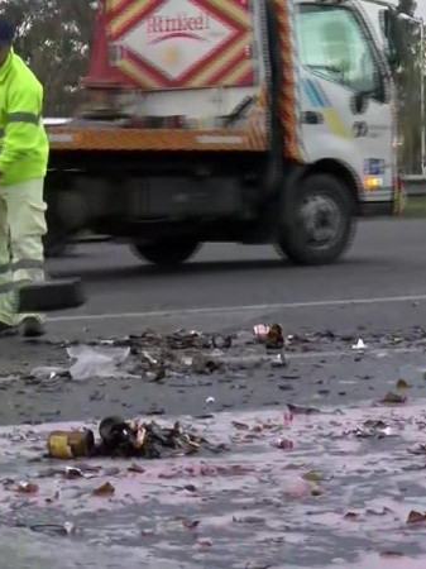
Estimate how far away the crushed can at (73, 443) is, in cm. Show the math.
Edges: (46, 446), (95, 441)
Actual span ≈ 15.9 cm
Apparent span = √((95 − 46)² + (446 − 441)²) = 49 px
Focal length ≈ 1770 px
Distance = focal length × actual span ÷ apparent span = 1770 × 15.9 ÷ 49 = 574.3 cm
